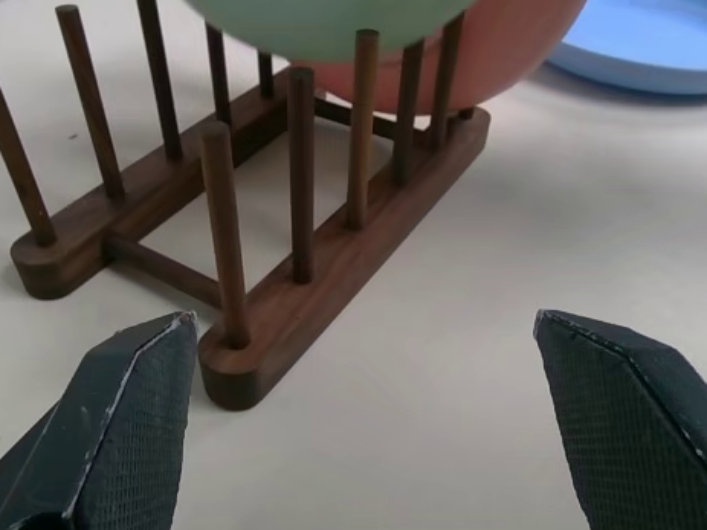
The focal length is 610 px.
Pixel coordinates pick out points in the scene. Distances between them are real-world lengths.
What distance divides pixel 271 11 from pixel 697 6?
1.360 feet

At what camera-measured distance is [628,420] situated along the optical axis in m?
0.077

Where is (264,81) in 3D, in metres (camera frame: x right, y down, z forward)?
(-0.048, -0.098, 0.322)

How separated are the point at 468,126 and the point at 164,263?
0.165 metres

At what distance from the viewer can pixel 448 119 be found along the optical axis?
0.998 ft

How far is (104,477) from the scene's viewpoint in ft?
0.203

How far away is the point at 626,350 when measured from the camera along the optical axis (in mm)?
81

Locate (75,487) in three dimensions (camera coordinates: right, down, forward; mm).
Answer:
(-27, 22, 57)

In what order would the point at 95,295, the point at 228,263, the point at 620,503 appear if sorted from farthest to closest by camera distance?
the point at 95,295 > the point at 228,263 > the point at 620,503

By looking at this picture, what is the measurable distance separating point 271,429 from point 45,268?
0.354 feet

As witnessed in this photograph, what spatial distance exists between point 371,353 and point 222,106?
150mm

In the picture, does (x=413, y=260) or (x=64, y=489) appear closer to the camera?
(x=64, y=489)

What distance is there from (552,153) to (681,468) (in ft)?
0.937

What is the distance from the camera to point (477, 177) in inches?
12.28

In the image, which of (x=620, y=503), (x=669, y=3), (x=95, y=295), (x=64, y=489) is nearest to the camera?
(x=64, y=489)

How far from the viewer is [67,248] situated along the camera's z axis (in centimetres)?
22.6

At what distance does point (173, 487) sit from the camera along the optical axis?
3.38 inches

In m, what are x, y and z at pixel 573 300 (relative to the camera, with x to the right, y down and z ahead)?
(0.086, 0.014, 0.242)

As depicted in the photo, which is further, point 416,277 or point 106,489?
point 416,277

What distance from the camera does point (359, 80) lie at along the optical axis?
198mm

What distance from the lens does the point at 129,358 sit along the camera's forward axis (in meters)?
0.075

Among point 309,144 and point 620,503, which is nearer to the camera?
point 620,503

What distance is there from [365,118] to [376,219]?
0.162ft
